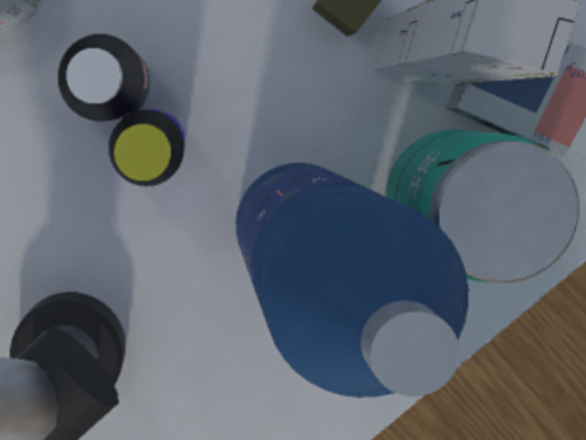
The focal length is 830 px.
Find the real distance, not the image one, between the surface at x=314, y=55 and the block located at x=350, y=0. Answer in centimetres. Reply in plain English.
About 4.8 centimetres, straight-line.
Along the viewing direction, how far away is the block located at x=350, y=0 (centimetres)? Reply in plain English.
I'd estimate 55.0 centimetres.
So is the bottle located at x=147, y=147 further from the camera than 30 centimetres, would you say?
Yes.
